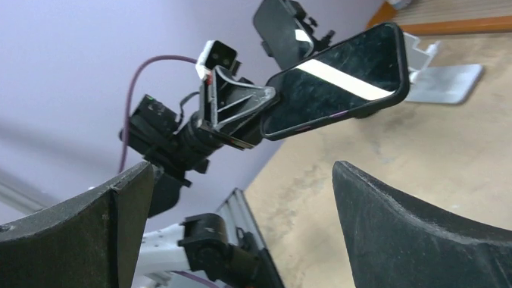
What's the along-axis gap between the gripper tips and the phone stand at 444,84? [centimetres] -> 27.4 centimetres.
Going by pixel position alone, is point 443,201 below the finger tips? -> Yes.
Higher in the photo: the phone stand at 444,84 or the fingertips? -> The phone stand at 444,84.
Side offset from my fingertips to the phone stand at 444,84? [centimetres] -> 29.2 centimetres right.
